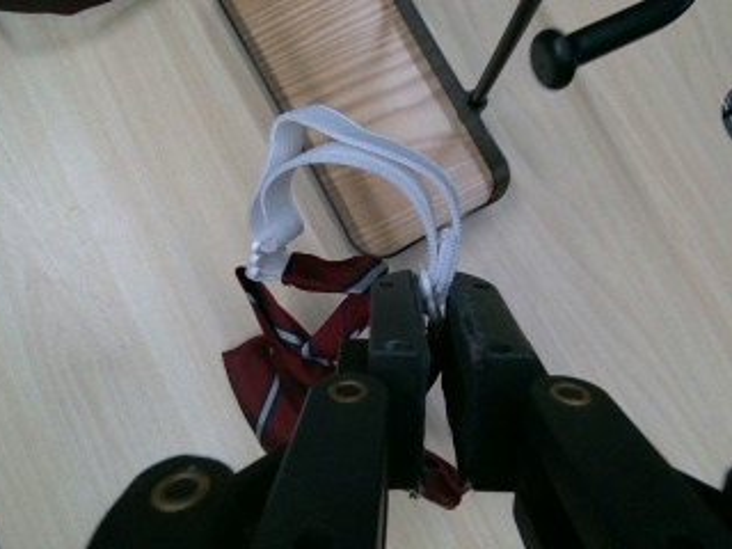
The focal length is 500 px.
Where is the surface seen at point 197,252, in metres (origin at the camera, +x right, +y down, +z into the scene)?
(-0.095, -0.012, 0.284)

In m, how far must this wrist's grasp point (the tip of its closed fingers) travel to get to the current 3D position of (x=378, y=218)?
0.18

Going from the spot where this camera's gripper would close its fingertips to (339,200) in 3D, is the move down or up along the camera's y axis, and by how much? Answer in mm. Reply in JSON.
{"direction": "up", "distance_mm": 49}

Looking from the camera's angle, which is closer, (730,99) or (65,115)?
(65,115)

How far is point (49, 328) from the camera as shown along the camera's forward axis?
0.27 meters

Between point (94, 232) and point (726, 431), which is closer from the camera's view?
point (94, 232)

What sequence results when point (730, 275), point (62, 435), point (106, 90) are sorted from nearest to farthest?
point (62, 435)
point (106, 90)
point (730, 275)

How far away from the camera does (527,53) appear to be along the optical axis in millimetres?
317

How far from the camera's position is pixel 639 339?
303 mm

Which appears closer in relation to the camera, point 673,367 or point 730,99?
point 673,367

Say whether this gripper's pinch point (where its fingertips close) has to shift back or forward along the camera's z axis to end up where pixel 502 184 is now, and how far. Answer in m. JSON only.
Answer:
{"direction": "forward", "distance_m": 0.175}

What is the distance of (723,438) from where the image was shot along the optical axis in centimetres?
30.1

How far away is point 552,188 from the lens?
30.8cm

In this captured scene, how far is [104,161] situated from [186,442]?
0.16 m

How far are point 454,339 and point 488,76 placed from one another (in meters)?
0.20

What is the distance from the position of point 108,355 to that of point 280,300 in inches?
3.80

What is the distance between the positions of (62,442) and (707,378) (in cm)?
37.8

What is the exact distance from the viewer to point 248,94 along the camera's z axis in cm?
29.6

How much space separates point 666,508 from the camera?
4.8 centimetres

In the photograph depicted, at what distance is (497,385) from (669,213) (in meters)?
0.30

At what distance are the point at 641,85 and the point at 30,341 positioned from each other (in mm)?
400

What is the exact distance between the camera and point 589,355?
299mm

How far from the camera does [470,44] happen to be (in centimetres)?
31.3

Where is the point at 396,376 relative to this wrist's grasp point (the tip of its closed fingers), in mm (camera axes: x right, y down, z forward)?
(-7, 9, -36)

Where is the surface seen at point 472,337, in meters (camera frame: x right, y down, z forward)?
(0.017, 0.010, 0.079)

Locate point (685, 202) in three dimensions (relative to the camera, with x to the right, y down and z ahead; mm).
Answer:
(207, -47, 316)

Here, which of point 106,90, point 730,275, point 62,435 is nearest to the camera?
point 62,435
